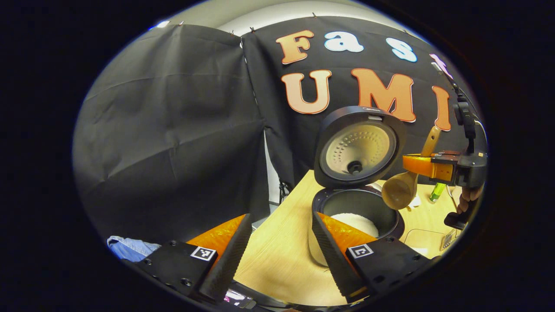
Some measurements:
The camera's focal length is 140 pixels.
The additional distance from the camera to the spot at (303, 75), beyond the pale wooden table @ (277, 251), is 36 cm.
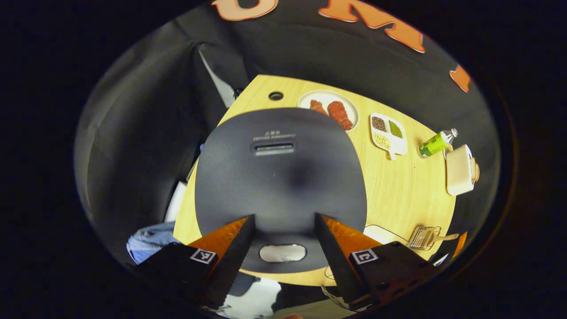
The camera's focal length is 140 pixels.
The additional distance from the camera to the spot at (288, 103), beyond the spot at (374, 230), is 19 cm.
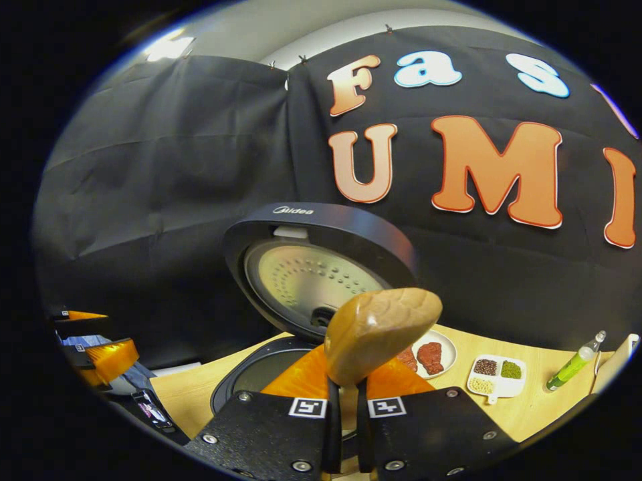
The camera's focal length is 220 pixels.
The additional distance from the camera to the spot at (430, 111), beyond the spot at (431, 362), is 7 cm.
